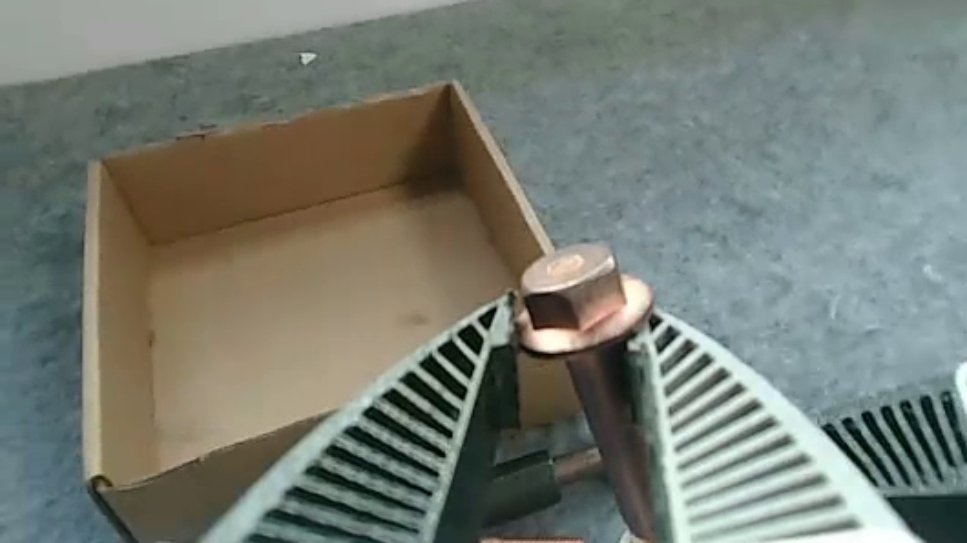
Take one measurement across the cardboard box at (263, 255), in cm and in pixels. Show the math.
Physical span ≈ 18.0 cm
Edge pixels: (85, 398), (465, 94)
Apparent span = sqrt((465 - 85)^2 + (398 - 94)^2) = 487 px
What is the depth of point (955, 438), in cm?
14.3
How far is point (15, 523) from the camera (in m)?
0.267
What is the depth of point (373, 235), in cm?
36.2
